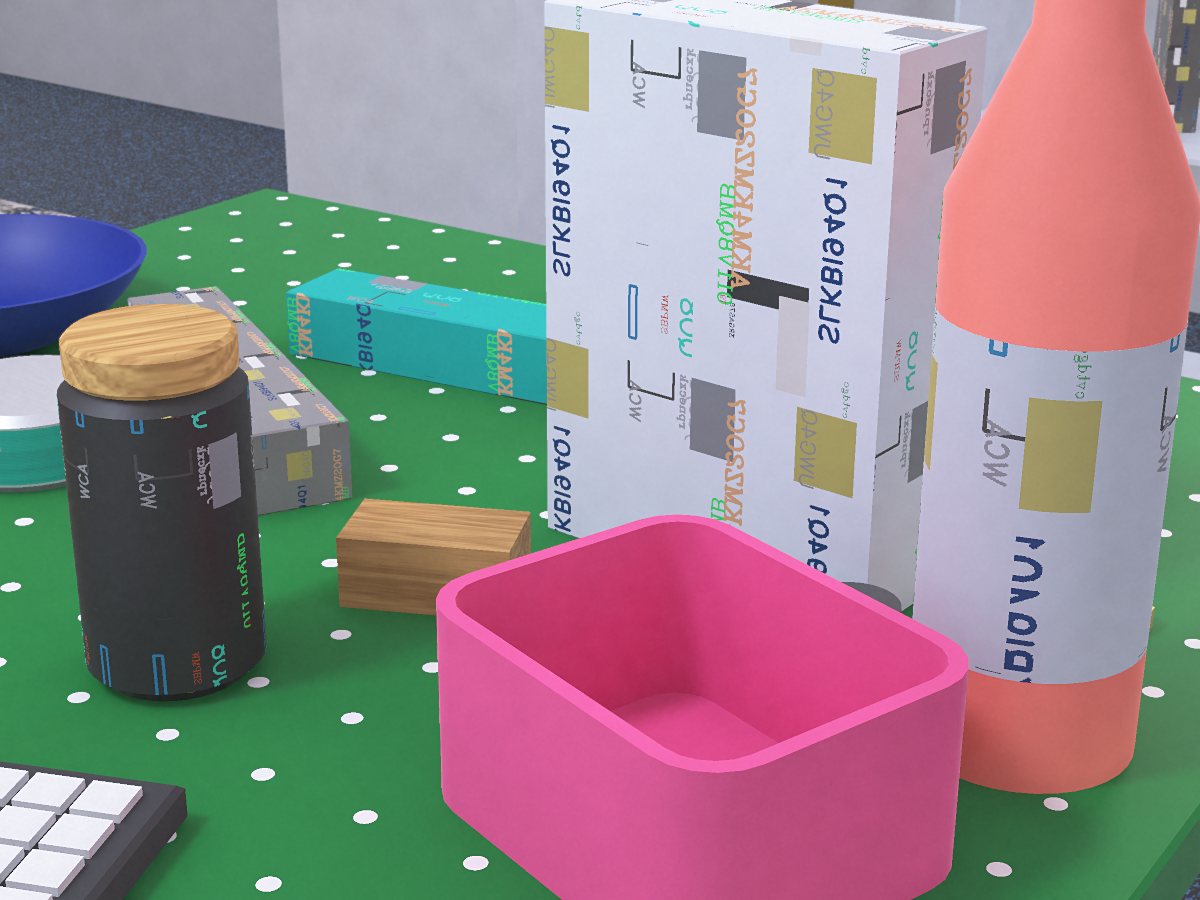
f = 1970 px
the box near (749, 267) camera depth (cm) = 70.9
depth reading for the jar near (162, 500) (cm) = 64.8
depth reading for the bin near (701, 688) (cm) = 68.0
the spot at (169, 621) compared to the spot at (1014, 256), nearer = spot at (1014, 256)
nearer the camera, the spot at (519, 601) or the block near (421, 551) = spot at (519, 601)
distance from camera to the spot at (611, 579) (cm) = 65.3
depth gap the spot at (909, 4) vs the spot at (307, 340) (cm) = 263.5
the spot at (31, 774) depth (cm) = 61.3
